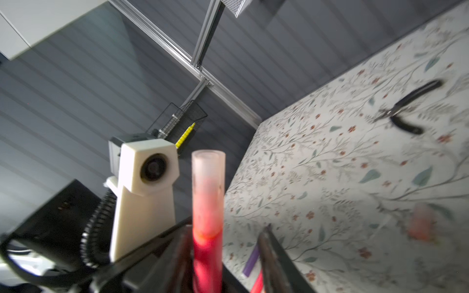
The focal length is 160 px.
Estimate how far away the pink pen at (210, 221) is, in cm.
7.5
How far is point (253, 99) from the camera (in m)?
0.864
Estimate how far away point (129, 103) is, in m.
0.714
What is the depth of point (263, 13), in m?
0.538
